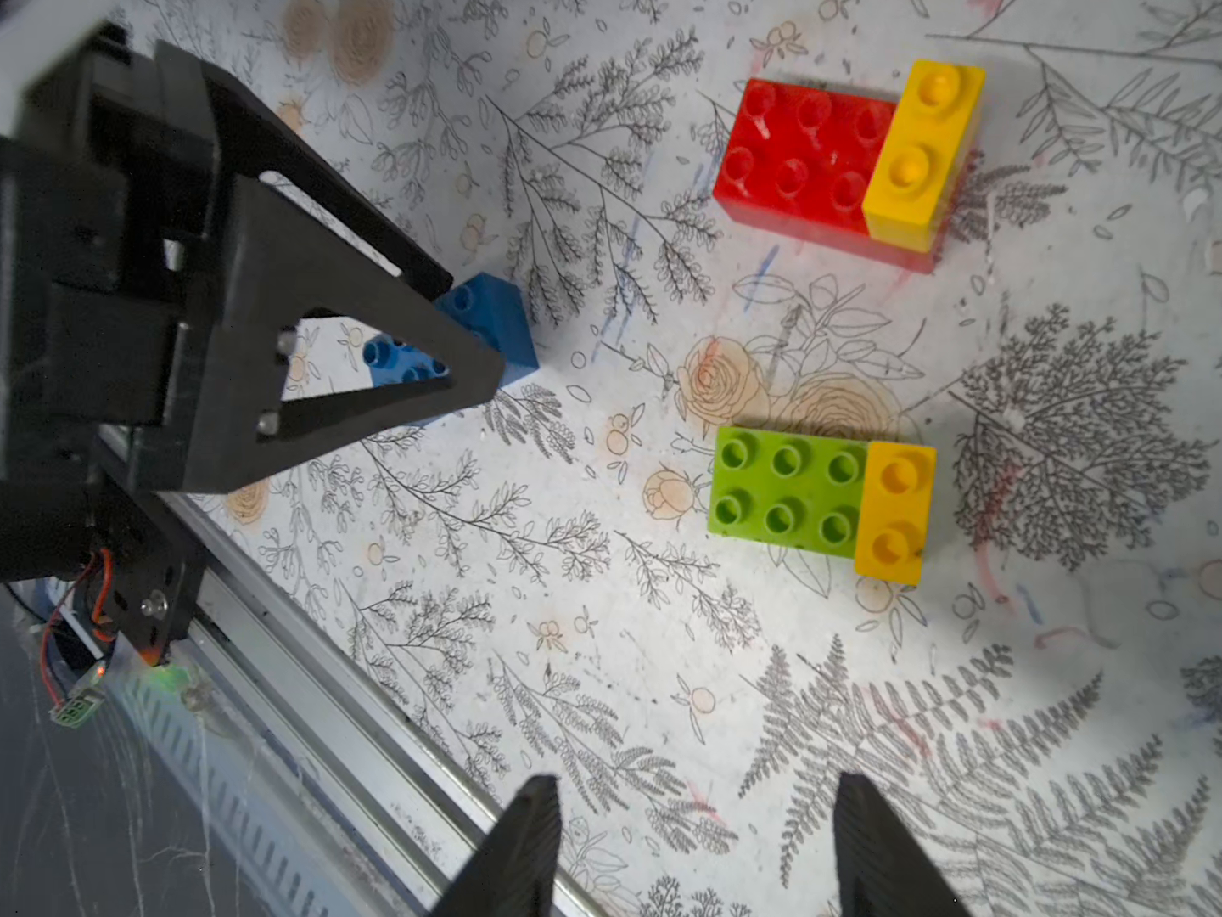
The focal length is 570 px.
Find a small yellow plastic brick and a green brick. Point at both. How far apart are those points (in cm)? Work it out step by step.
Small yellow plastic brick: pixel (933, 128), depth ≈ 12.6 cm
Green brick: pixel (785, 492), depth ≈ 16.9 cm
Offset across the image ≈ 8.0 cm
Depth offset = 16.9 - 12.6 = 4.3 cm
Total distance = √(offset across the image² + depth offset²) = √(8.0² + 4.3²) = 9.1 cm
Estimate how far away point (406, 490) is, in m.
0.243
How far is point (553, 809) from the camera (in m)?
0.092
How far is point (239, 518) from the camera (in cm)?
28.9
